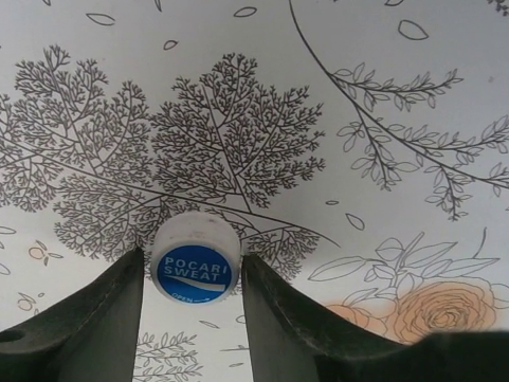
<question>From the wrist camera view, how far is the white cap at 195,270 from the fingertips?</question>
<answer>1.7 centimeters.</answer>
